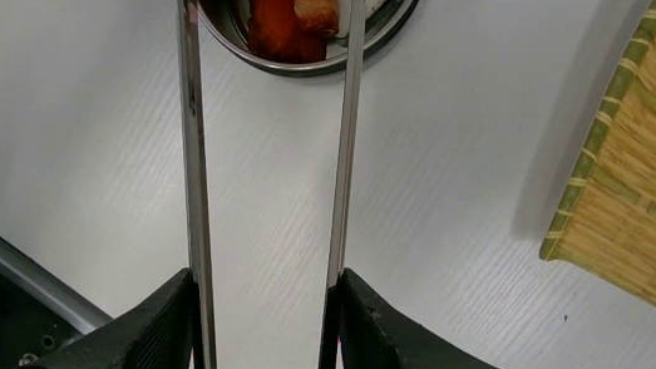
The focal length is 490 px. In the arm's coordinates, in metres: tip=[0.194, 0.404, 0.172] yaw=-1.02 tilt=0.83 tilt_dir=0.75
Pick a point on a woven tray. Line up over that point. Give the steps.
Woven tray: at (616, 221)
Where the gripper would land: (322, 223)
Gap right in the image ~ 0.152 m
Gap up in the image ~ 0.009 m
Image right, in the arm's axes = (cos(yaw), sin(yaw)) = (cos(-1.02), sin(-1.02)) = (0.523, -0.852)
Image up, in the arm's axes = (-sin(yaw), cos(yaw)) = (0.852, 0.523)
Move = gap right * image right + gap up * image up = 0.152 * (0.523, -0.852) + 0.009 * (0.852, 0.523) = (0.087, -0.125) m
Goal = tip + move = (0.194, 0.404) + (0.087, -0.125) = (0.281, 0.279) m
Length of the move = sqrt(0.087**2 + (-0.125)**2) = 0.152 m
Lined up already (within 0.02 m)? 0.152 >= 0.02, so no
